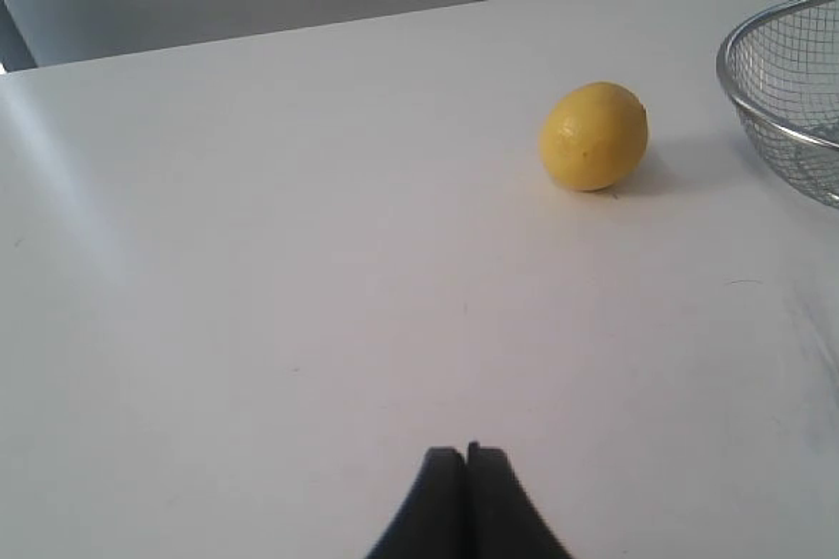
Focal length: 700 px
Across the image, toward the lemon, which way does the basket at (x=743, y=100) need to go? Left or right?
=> left
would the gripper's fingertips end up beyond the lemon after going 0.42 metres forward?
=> yes
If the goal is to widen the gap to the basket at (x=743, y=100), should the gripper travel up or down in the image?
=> down
